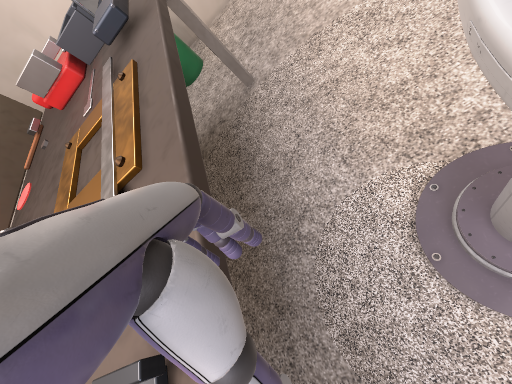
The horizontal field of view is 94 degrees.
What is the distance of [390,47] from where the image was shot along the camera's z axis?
46.13 inches

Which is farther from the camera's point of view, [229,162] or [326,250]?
[229,162]

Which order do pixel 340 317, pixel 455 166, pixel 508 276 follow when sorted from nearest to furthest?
pixel 508 276
pixel 455 166
pixel 340 317

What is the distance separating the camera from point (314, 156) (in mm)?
1245

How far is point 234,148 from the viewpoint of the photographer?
163.6 cm

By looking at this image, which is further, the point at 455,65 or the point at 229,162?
the point at 229,162

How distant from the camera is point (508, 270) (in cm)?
63.3

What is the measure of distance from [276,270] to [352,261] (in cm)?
37.0

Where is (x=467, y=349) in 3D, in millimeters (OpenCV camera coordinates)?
(648, 482, 729)

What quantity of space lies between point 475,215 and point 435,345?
1.442 ft

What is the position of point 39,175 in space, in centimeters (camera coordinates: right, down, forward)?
(-95.6, -7.3, 105.1)

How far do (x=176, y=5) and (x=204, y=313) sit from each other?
159.4cm

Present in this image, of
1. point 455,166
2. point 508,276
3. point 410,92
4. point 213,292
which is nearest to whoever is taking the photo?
point 213,292

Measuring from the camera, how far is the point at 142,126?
1.798ft

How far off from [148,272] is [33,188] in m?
1.357

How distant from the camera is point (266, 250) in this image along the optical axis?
1.250m

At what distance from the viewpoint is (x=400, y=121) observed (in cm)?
104.2

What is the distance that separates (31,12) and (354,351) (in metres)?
3.246

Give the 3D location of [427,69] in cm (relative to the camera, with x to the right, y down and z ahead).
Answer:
(74.8, -53.4, 103.9)

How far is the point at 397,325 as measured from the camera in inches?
33.25

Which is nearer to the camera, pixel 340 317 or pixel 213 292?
pixel 213 292

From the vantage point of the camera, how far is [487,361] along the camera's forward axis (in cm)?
69.9

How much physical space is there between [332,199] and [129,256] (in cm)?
112.6
